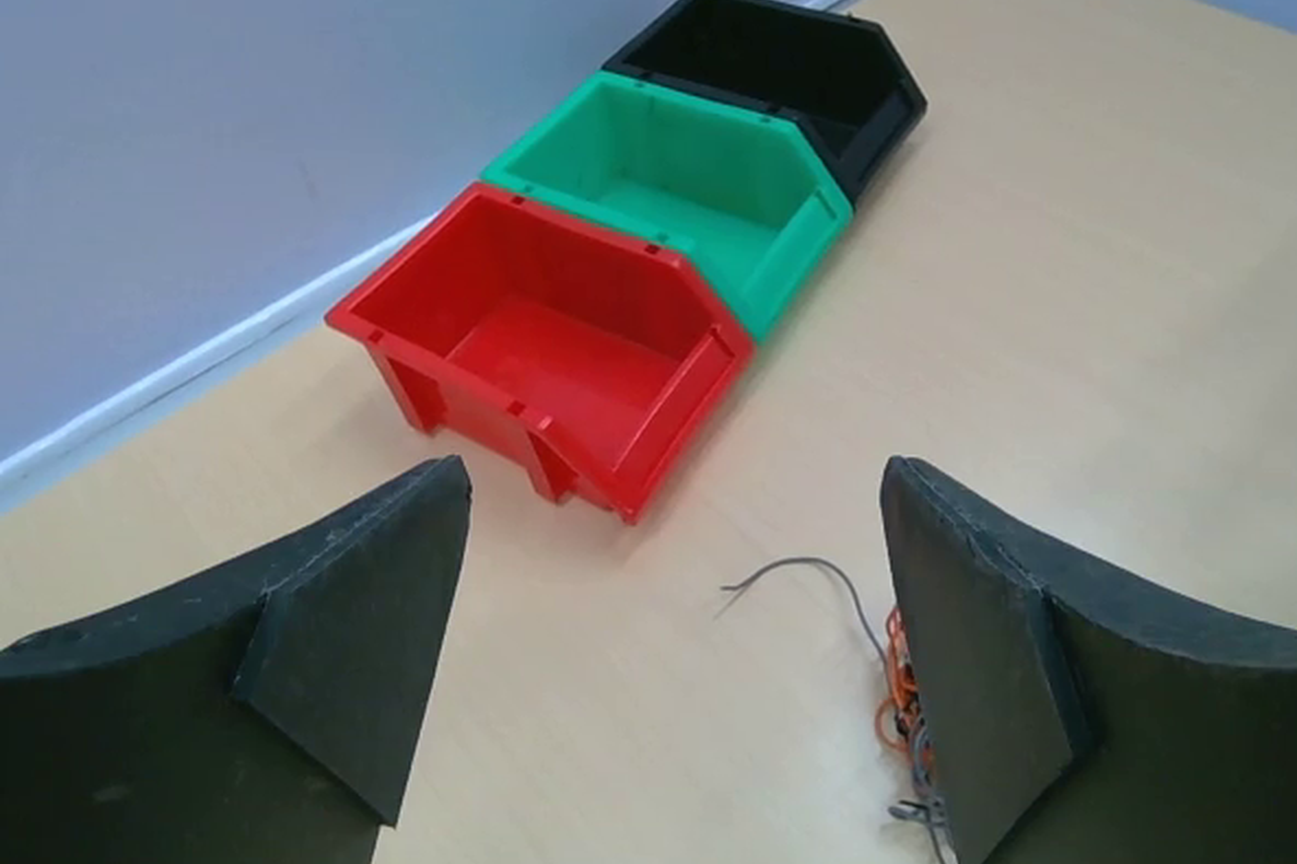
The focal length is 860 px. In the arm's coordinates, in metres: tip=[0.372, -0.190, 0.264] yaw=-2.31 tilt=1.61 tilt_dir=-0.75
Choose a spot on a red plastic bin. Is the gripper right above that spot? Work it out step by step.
Red plastic bin: pixel (528, 329)
Going straight down, the gripper lands at: (750, 837)
Error right in the picture ≈ -0.119 m
Error up in the picture ≈ 0.273 m
Picture right, in the arm's axes = (cos(yaw), sin(yaw)) = (cos(-2.31), sin(-2.31)) = (-0.674, -0.739)
Picture up, in the arm's axes = (-sin(yaw), cos(yaw)) = (0.739, -0.674)
Move = error right × picture right + error up × picture up = -0.119 × (-0.674, -0.739) + 0.273 × (0.739, -0.674) = (0.282, -0.096) m
New position = tip + move = (0.372, -0.190) + (0.282, -0.096) = (0.654, -0.286) m
Length of the move = √(0.282² + (-0.096)²) = 0.298 m
Lined up (within 0.02 m)? 0.298 ≥ 0.02, so no
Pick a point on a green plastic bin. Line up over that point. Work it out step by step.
Green plastic bin: pixel (722, 182)
Going straight down, the gripper lands at: (750, 837)
Error right in the picture ≈ 0.000 m
Error up in the picture ≈ 0.365 m
Picture right, in the arm's axes = (cos(yaw), sin(yaw)) = (cos(-2.31), sin(-2.31)) = (-0.674, -0.739)
Picture up, in the arm's axes = (-sin(yaw), cos(yaw)) = (0.739, -0.674)
Move = error right × picture right + error up × picture up = 0.000 × (-0.674, -0.739) + 0.365 × (0.739, -0.674) = (0.270, -0.246) m
New position = tip + move = (0.372, -0.190) + (0.270, -0.246) = (0.642, -0.436) m
Length of the move = √(0.270² + (-0.246)²) = 0.365 m
Lined up before moving (within 0.02 m)? 0.365 ≥ 0.02, so no
